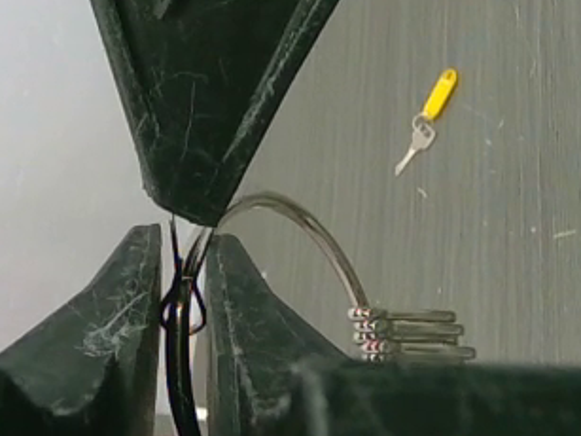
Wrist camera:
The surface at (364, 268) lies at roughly 68.6 cm from the camera.
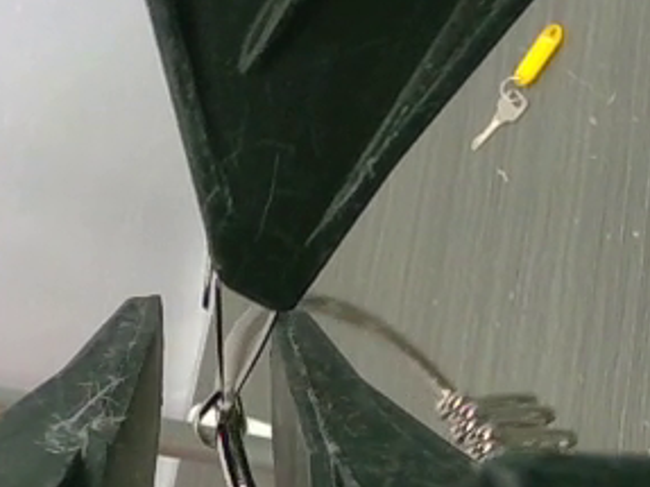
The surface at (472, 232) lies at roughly 64.4 cm from the camera.
